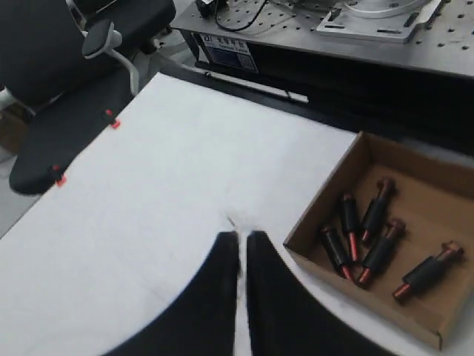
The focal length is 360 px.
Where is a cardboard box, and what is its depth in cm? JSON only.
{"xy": [422, 201], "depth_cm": 36.9}
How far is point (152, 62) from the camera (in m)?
1.872
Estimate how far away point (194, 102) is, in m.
0.622
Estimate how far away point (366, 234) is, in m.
0.359
